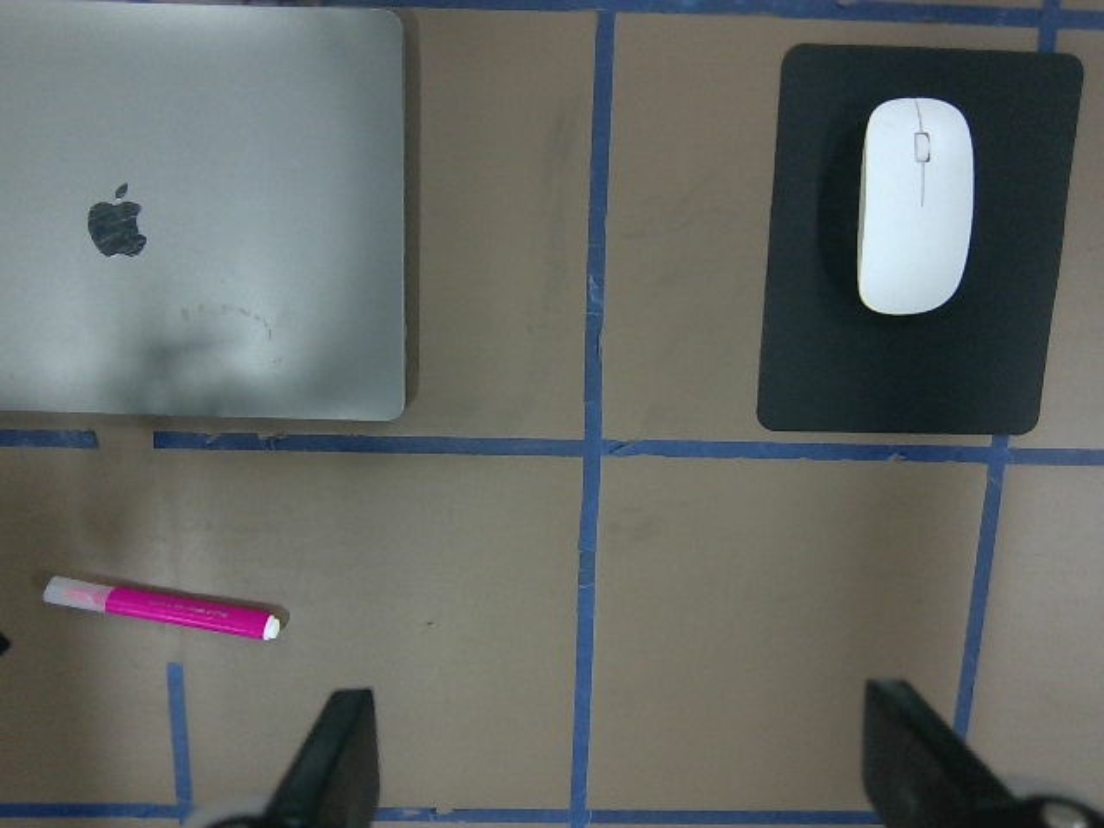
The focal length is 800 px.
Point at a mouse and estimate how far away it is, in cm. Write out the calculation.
Location: (918, 147)
Edges: (912, 312), (920, 96)
Apparent size = √((920 - 912)² + (312 - 96)²) = 216 px
Actual size ≈ 11.0 cm
Depth = focal length · actual size / apparent size = 800 · 11.0 / 216 = 40.7 cm
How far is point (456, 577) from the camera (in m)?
0.467
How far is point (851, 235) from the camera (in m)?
0.435
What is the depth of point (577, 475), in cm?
45.7
